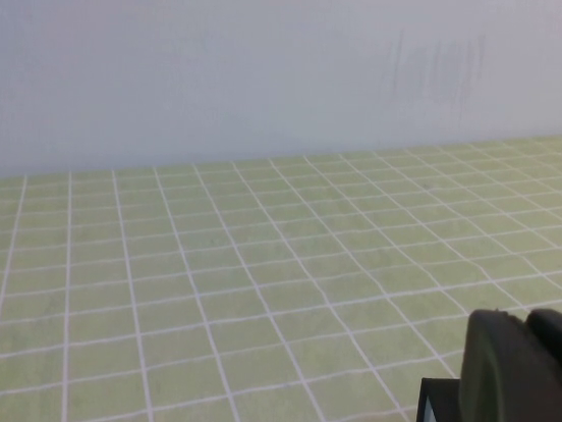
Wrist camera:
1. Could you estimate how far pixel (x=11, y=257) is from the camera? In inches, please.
21.6
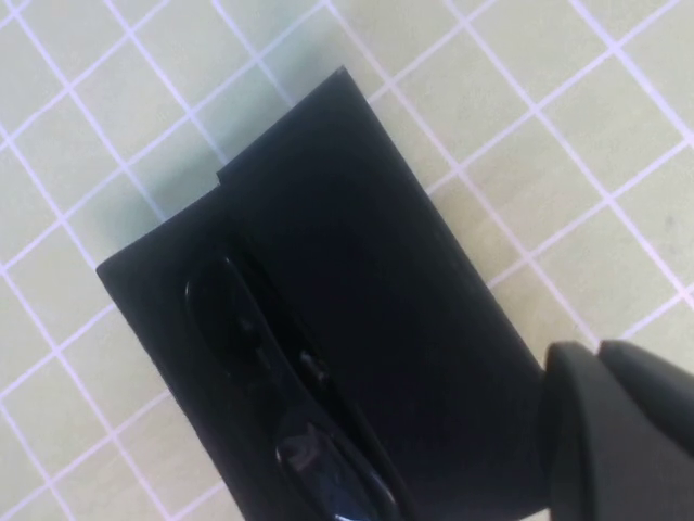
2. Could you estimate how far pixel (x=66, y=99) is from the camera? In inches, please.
12.3
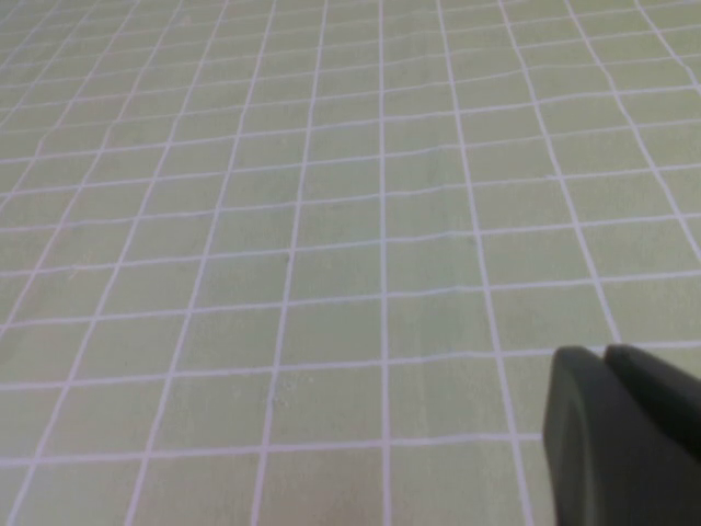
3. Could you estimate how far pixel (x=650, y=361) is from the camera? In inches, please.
4.2
